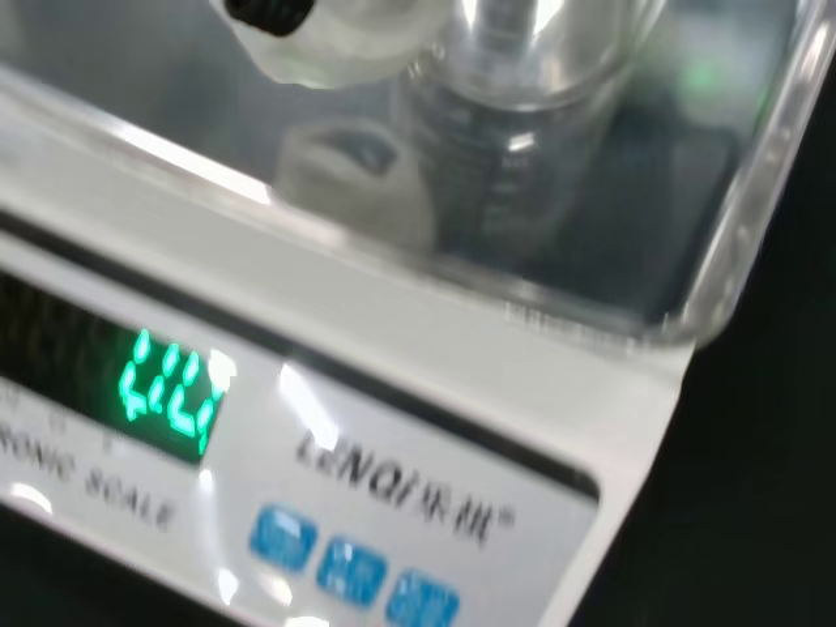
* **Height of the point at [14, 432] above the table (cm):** 2.9
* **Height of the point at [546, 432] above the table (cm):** 5.4
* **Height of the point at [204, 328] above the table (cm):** 4.9
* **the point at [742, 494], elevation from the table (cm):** 0.0
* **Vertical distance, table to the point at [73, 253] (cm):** 5.0
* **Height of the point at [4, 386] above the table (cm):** 3.2
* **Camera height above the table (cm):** 20.8
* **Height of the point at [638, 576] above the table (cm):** 0.0
